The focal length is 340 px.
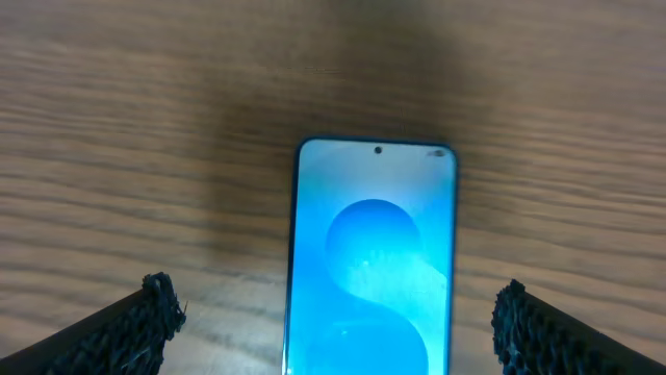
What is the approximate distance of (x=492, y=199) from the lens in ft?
0.531

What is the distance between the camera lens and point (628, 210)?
0.544 feet

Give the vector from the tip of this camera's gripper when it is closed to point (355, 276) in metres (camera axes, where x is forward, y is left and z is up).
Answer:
(0.049, -0.009, -0.004)

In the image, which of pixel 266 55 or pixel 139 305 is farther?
pixel 266 55

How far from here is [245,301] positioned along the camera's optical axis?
0.154 meters

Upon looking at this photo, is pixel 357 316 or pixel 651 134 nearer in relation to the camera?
pixel 357 316

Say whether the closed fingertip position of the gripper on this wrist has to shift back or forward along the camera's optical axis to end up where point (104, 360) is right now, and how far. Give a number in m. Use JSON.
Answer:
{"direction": "back", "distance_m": 0.024}

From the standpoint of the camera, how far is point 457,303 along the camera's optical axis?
0.522ft

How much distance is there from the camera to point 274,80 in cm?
15.8

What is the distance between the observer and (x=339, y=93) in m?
0.160

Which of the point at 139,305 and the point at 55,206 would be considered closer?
the point at 139,305

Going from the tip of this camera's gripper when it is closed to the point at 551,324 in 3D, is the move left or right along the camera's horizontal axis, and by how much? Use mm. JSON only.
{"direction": "right", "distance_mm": 49}

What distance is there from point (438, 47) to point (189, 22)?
11.9 centimetres

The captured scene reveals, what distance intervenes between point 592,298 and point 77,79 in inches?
10.43

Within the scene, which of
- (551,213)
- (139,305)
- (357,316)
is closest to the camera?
(139,305)

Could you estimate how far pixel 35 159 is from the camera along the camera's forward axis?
151mm

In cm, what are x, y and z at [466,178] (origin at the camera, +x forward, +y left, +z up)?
(16.2, -6.3, 0.5)

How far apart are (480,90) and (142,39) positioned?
0.532 feet

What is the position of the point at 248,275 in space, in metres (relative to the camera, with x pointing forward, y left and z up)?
(0.154, 0.040, -0.040)

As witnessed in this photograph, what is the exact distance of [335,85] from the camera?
0.160 meters

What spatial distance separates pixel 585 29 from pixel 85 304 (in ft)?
0.893

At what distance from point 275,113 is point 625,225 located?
18.0cm

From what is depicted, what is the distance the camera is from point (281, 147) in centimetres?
15.7

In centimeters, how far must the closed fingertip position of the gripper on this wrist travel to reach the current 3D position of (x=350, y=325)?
5.4

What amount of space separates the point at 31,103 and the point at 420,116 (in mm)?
179

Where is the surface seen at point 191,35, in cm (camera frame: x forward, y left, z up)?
(15.7, 6.7, 7.1)

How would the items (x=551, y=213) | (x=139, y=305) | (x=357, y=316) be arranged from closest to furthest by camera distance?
(x=139, y=305), (x=357, y=316), (x=551, y=213)
